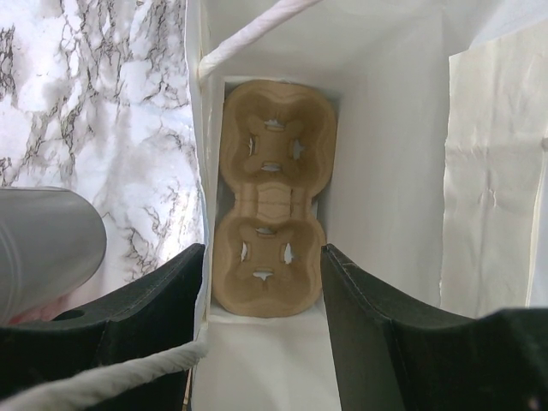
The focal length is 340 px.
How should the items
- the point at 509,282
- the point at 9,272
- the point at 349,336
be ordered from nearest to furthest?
the point at 349,336 < the point at 509,282 < the point at 9,272

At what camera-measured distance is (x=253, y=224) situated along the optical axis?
1.084ft

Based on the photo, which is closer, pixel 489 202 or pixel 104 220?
pixel 489 202

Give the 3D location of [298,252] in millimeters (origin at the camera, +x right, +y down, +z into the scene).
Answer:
(22, 43, 342)

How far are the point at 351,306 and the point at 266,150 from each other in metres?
0.266

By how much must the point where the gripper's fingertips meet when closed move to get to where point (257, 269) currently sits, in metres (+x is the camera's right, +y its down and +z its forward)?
(-0.014, 0.044, 0.203)

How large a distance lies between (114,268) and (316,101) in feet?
0.842

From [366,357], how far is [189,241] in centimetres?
28.9

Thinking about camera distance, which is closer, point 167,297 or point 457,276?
point 167,297

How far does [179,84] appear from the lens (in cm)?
33.5

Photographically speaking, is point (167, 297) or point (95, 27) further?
point (95, 27)

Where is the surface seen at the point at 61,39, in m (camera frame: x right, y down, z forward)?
(-0.206, -0.163, 0.318)

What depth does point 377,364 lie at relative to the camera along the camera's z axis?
0.224ft

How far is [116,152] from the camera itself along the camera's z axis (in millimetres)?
330

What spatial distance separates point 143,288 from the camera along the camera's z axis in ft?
0.307

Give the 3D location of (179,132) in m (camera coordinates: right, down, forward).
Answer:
(-0.098, -0.078, 0.337)

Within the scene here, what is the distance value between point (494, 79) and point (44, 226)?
0.912ft

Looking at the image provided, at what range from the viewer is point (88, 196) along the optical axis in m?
0.329

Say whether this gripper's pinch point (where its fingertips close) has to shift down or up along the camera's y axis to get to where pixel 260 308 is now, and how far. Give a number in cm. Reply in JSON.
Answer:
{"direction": "down", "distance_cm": 7.5}

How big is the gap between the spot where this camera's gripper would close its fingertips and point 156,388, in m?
0.072

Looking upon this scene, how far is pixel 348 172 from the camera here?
29.1 cm

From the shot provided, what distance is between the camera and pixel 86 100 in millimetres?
324

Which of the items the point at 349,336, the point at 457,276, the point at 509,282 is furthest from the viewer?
the point at 457,276

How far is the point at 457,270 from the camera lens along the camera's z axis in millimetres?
141

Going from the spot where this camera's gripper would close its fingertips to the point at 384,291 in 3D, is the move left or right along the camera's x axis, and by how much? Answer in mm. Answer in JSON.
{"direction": "right", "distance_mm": 36}

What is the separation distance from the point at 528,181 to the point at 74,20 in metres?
0.388

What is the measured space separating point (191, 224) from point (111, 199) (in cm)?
8.2
